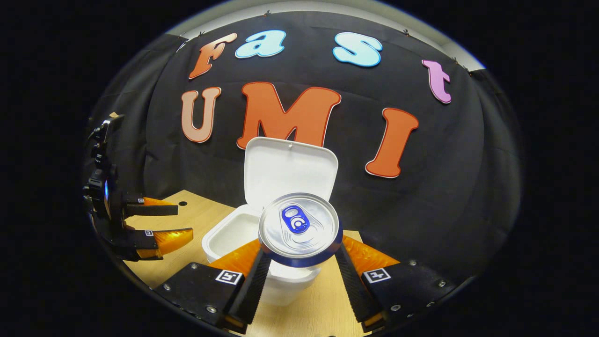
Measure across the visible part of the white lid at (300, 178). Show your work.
Real size ≈ 19.3 cm
Endpoints: (244, 171), (334, 183)
Apparent size = √((334 - 244)² + (183 - 171)²) = 91 px
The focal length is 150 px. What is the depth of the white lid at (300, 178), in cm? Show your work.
Distance = focal length · real size / apparent size = 150 · 19.3 / 91 = 31.8 cm
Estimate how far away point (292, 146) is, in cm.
27.5
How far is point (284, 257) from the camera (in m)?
0.09
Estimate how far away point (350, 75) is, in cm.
37.9
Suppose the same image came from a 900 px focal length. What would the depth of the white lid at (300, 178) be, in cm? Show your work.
Distance = focal length · real size / apparent size = 900 · 19.3 / 91 = 190.9 cm
